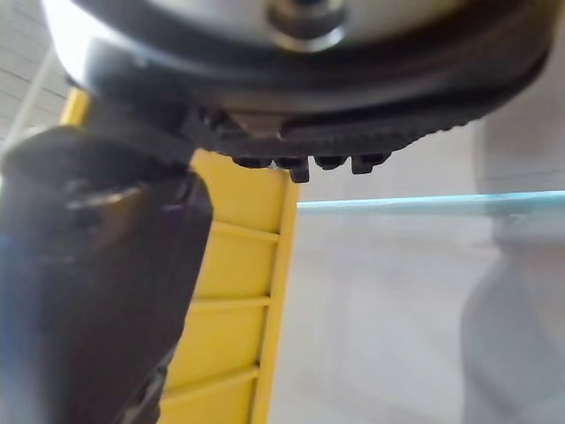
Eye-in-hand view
Q: Give the depth of pixel (123, 210) relative to the camera. In m, please. Tell me briefly.
A: Roughly 0.046 m from the viewpoint.
Q: Work out how far pixel (161, 320) is from the camera's viewpoint. In m, please. Tell me briefly.
A: Approximately 0.063 m.
Q: Say which is nearer to the lens: pixel (266, 147) or pixel (23, 336). Tell me briefly.
A: It's pixel (23, 336).
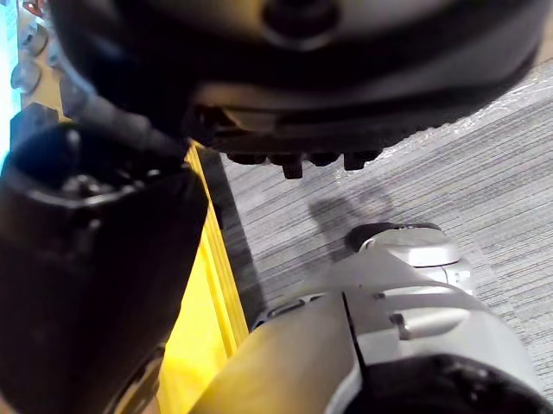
Q: Give the depth of pixel (243, 214) relative to the camera. In m, please. Tell me briefly.
A: Roughly 0.738 m from the viewpoint.
Q: Work out how far pixel (166, 228) is from the camera's viewpoint. In m, please. Tell me briefly.
A: Approximately 0.060 m.
Q: Say which is nearer to the lens: pixel (287, 222) or pixel (288, 129). Tell me briefly.
A: It's pixel (288, 129).
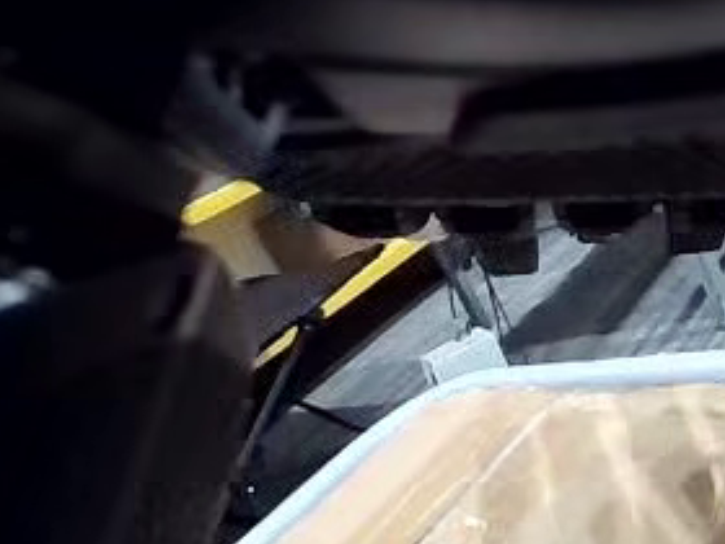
Q: Give the depth of pixel (555, 485) relative to the camera. In m, please. Tell me briefly.
A: Roughly 0.202 m from the viewpoint.
Q: Work out how far pixel (718, 125) is from the camera's viewpoint. In m, please. Tell me briefly.
A: Approximately 0.060 m.
Q: Say which is nearer to the lens: pixel (625, 405) or pixel (723, 509). Tell me briefly.
A: It's pixel (723, 509).
